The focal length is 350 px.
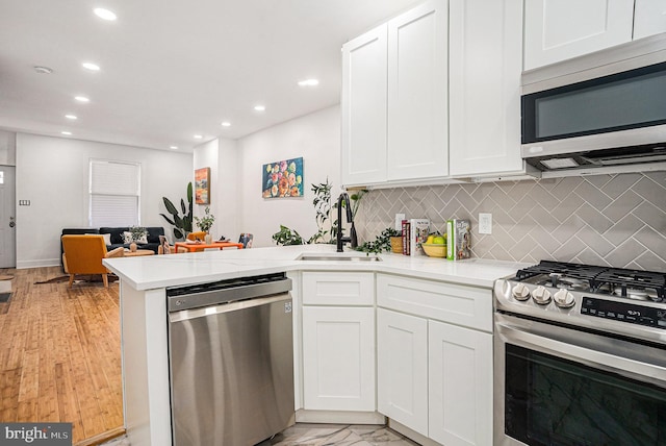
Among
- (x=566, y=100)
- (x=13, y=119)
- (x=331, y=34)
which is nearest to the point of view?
(x=566, y=100)

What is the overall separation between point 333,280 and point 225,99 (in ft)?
11.4

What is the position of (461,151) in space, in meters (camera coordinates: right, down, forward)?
(0.69, -0.38, 1.90)

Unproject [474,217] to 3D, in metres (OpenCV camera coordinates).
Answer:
(0.88, -0.04, 2.21)

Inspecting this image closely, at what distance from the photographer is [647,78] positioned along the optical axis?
4.09ft

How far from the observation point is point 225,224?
22.0 feet

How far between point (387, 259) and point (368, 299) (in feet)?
1.04

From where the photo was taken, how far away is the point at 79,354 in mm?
2947

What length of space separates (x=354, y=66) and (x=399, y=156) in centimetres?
78

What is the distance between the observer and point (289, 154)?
5445 mm

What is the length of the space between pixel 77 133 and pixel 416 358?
7.75 meters

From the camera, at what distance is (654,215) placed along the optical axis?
1.59 metres

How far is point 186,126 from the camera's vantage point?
19.5ft

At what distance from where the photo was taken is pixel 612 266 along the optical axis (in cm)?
168

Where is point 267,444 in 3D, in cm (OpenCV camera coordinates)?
(-34, 116, 186)

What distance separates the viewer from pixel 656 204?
1.59m

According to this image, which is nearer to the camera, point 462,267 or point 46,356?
point 462,267

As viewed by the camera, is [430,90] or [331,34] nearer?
[430,90]

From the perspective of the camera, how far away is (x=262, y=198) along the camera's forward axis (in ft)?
20.0

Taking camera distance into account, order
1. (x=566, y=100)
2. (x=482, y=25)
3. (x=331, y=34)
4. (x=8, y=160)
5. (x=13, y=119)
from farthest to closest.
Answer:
(x=8, y=160) → (x=13, y=119) → (x=331, y=34) → (x=482, y=25) → (x=566, y=100)

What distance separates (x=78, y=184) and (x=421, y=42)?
808 centimetres

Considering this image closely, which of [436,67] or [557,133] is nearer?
[557,133]

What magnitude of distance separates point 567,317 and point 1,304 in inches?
237
